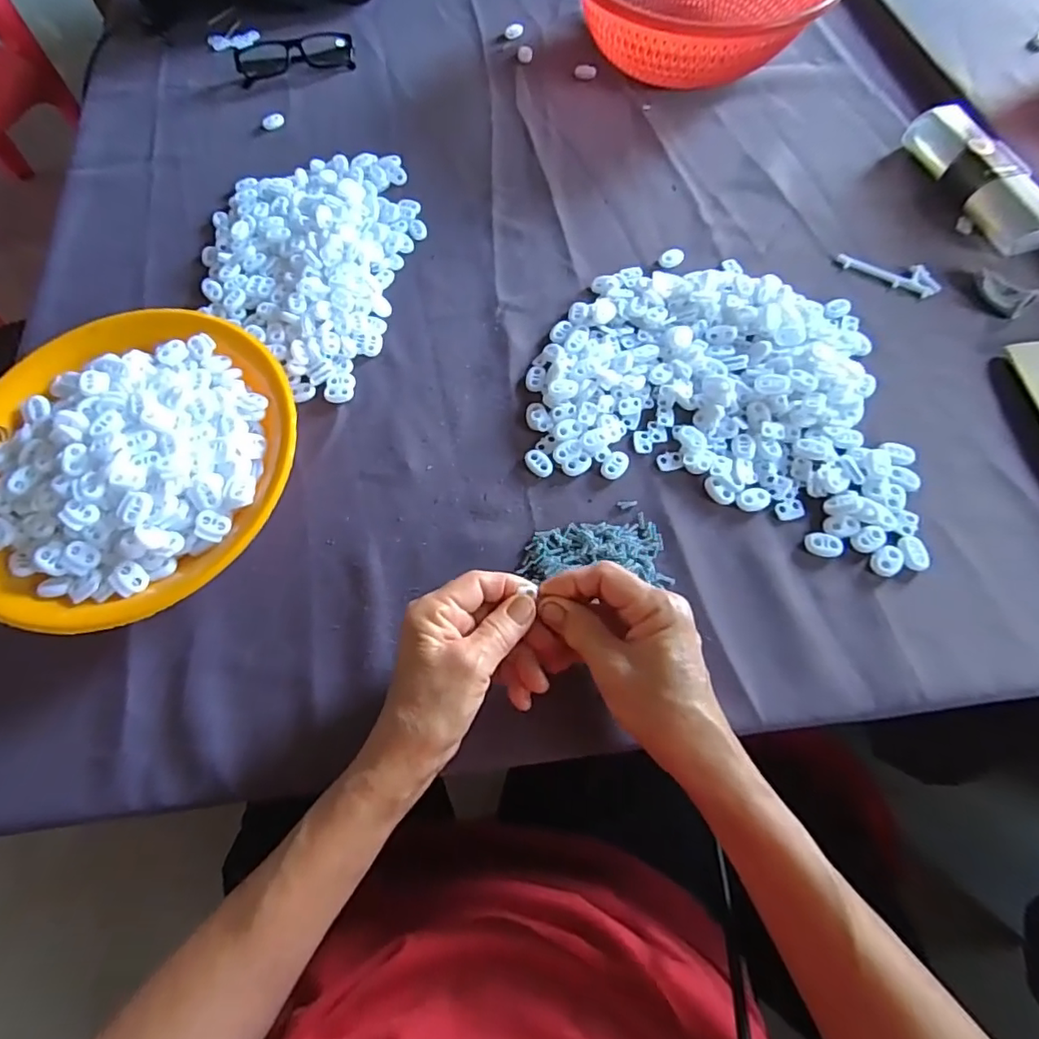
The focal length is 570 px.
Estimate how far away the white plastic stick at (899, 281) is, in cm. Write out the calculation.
Edge pixels: (839, 254), (941, 289)
Real size ≈ 9.1 cm
Size in pixels = √((941 - 839)² + (289 - 254)²) = 108 px
Distance from the camera = focal length × real size / size in pixels = 570 × 9.1 / 108 = 48.0 cm
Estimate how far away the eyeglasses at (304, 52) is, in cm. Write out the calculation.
Edge pixels: (235, 67), (353, 46)
Real size ≈ 13.5 cm
Size in pixels = √((353 - 235)² + (67 - 46)²) = 120 px
Distance from the camera = focal length × real size / size in pixels = 570 × 13.5 / 120 = 64.1 cm
